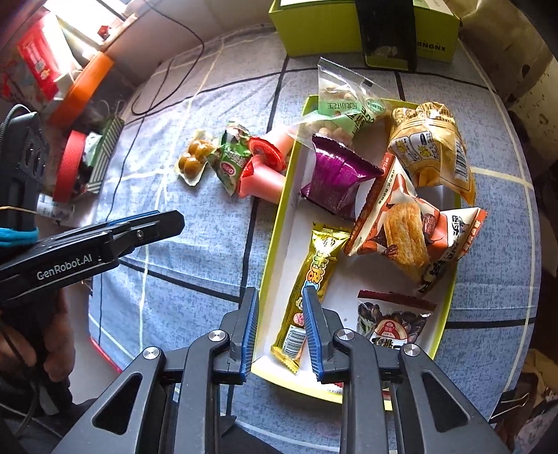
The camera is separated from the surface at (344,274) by 185 millimeters.
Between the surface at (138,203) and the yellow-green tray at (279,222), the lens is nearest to the yellow-green tray at (279,222).
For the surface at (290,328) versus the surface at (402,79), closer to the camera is the surface at (290,328).
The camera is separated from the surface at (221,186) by 256 millimeters.
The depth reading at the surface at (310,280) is 172 millimeters.
